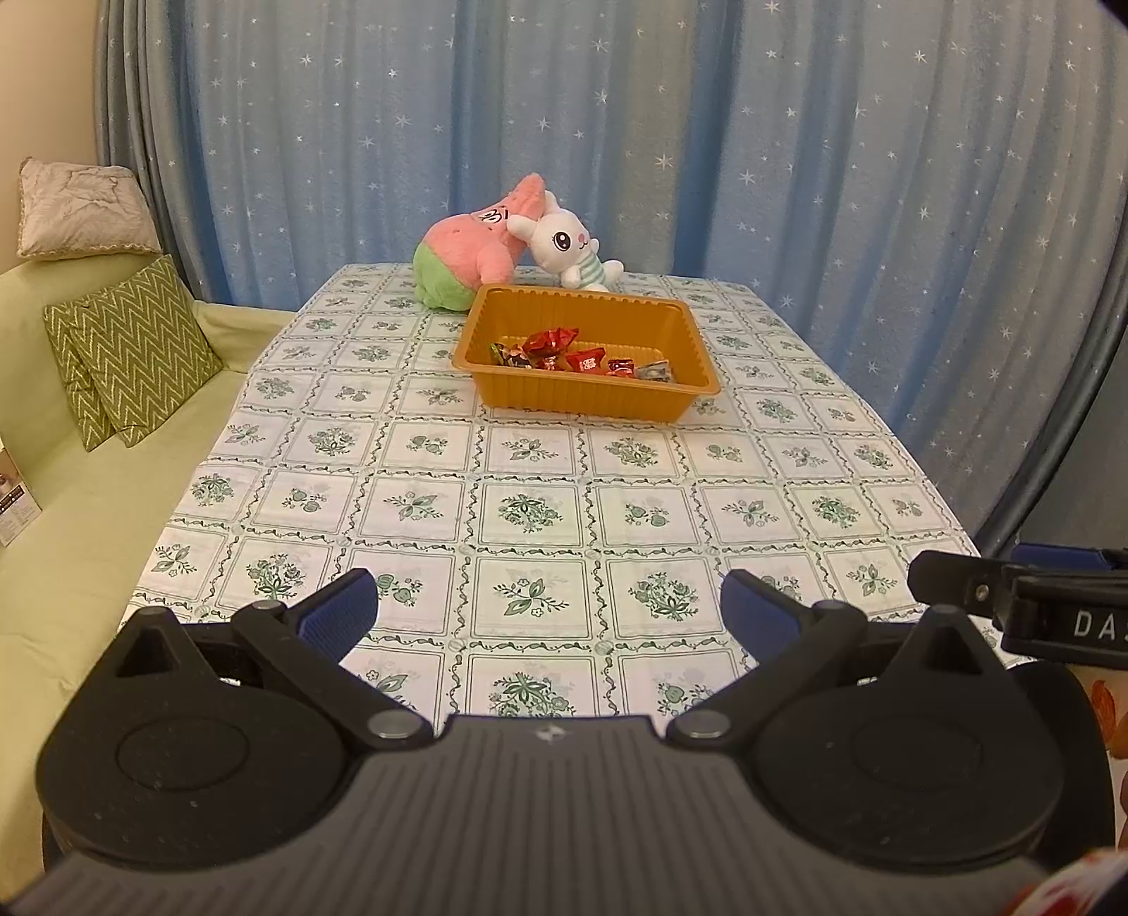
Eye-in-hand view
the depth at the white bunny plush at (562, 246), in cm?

71.8

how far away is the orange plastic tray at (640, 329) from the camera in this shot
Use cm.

66.8

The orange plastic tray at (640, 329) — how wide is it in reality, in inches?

10.6

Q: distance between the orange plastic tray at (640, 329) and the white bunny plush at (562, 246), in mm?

175

